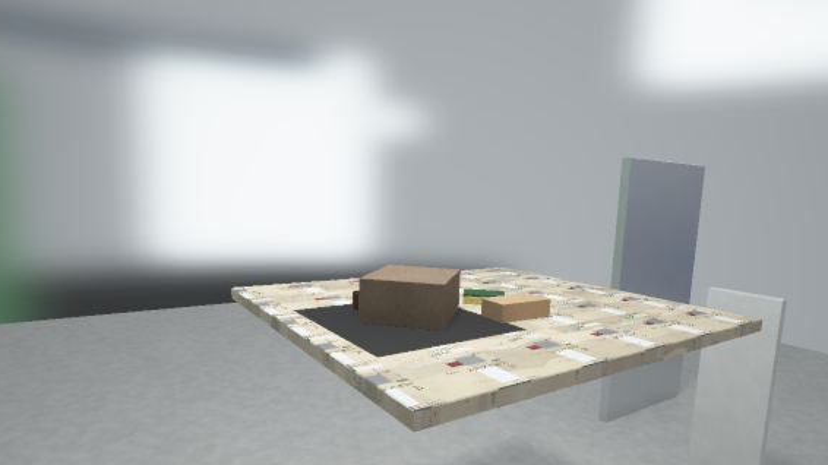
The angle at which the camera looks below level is 5°.
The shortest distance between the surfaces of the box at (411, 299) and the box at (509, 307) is 6.0cm.
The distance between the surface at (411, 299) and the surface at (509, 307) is 22.1cm.
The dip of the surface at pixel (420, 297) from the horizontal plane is 90°.
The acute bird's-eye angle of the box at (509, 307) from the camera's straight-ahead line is 59°.
